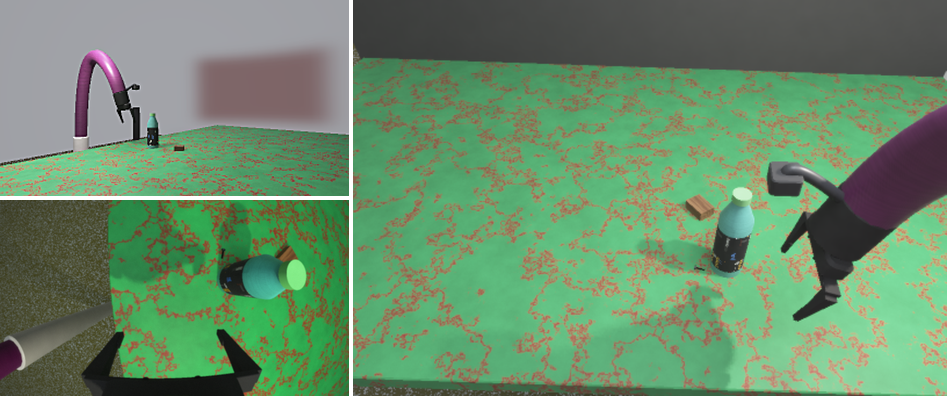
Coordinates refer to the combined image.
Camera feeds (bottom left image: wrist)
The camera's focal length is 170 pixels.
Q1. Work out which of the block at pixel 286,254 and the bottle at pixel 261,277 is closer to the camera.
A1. The bottle.

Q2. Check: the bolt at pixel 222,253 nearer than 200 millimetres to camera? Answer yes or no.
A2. No.

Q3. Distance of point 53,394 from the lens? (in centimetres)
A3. 121.8 centimetres.

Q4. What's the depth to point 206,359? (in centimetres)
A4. 31.3 centimetres.

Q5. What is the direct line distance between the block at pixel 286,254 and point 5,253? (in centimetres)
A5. 216.4 centimetres.

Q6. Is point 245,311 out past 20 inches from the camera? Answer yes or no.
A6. No.

